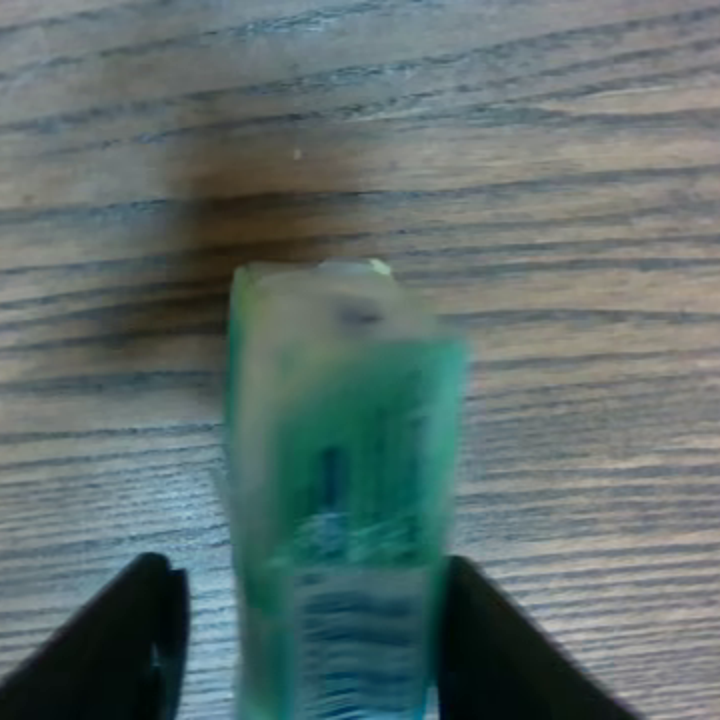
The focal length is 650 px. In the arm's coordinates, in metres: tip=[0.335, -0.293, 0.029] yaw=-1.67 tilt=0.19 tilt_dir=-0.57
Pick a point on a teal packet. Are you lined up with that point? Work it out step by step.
Teal packet: at (341, 577)
Going straight down, the gripper lands at: (289, 591)
Error right in the image ≈ 0.005 m
Error up in the image ≈ 0.013 m
Image right, in the arm's axes = (cos(yaw), sin(yaw)) = (cos(-1.67), sin(-1.67)) = (-0.099, -0.995)
Image up, in the arm's axes = (-sin(yaw), cos(yaw)) = (0.995, -0.099)
Move = error right · image right + error up · image up = 0.005 · (-0.099, -0.995) + 0.013 · (0.995, -0.099) = (0.012, -0.006) m
New position = tip + move = (0.335, -0.293) + (0.012, -0.006) = (0.347, -0.299) m
Distance to move = √(0.012² + (-0.006)²) = 0.013 m
Lined up (within 0.02 m)? 0.013 < 0.02, so yes
